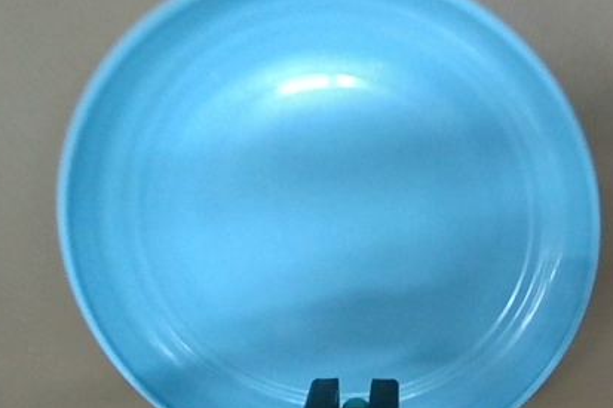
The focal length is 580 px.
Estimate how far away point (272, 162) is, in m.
0.221
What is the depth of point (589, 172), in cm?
20.0
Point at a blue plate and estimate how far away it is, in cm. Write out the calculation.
Location: (330, 177)
Endpoints: (58, 208), (597, 198)
Span in the image = √((597 - 58)² + (208 - 198)²) = 539 px
Actual span ≈ 19.3 cm
Depth = focal length · actual span / span in the image = 580 · 19.3 / 539 = 20.8 cm
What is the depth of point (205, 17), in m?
0.198
